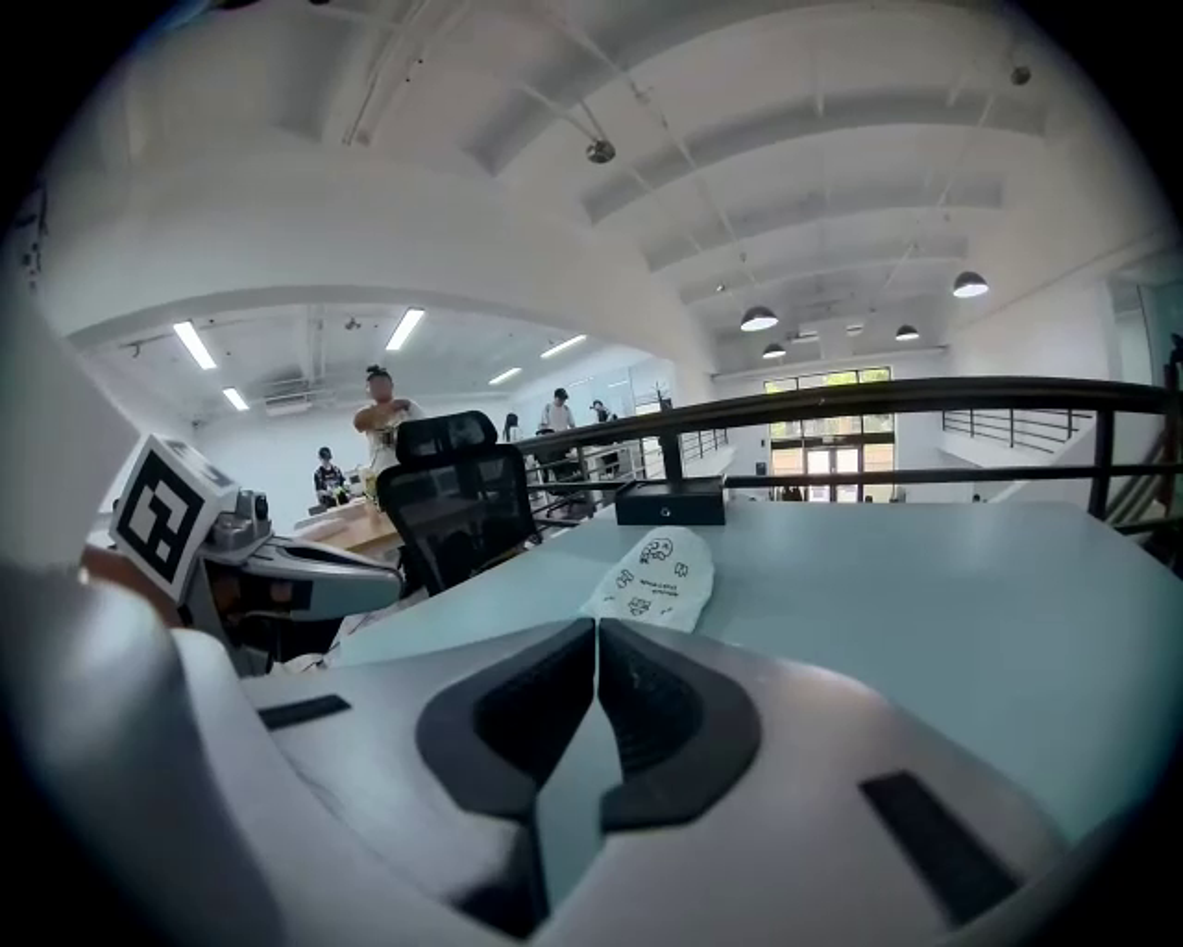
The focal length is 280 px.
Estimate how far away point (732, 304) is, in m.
4.467
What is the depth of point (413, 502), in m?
0.802
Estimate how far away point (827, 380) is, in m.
4.682
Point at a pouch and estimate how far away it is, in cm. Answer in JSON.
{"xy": [657, 576], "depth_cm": 36.5}
